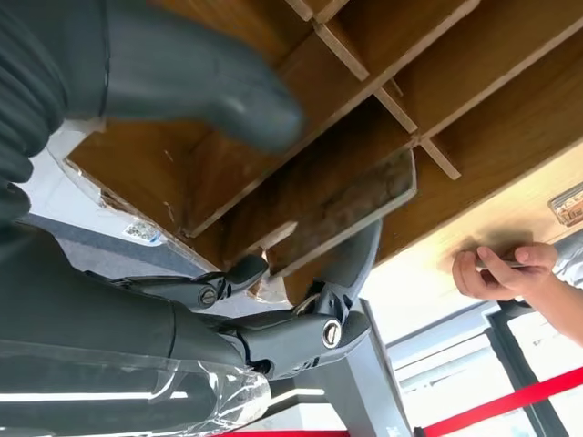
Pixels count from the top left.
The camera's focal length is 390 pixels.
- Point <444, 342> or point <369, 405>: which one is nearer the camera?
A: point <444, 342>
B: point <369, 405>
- B
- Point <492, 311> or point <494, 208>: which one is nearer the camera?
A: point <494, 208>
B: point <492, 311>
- A
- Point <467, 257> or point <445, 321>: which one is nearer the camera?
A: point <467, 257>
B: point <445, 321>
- A
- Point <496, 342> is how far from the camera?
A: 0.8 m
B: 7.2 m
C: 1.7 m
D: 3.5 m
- D
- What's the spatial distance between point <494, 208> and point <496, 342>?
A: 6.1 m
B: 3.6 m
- B
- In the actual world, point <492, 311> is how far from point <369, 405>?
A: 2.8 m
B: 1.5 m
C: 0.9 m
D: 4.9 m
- A
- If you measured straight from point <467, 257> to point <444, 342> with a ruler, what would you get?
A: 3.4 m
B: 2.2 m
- A
